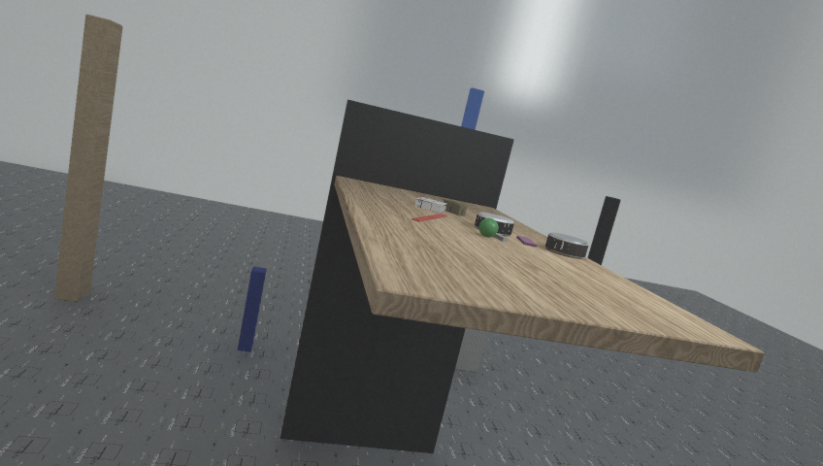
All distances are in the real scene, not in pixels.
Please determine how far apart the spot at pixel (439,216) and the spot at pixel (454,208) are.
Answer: approx. 13.1cm
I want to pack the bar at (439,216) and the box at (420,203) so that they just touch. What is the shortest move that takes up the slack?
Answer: approx. 3.1cm
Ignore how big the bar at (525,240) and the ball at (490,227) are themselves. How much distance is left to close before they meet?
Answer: approx. 6.5cm
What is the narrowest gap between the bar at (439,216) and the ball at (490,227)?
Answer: approx. 11.3cm
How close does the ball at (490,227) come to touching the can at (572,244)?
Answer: approx. 11.1cm
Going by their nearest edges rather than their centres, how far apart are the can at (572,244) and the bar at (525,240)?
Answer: approx. 2.1cm
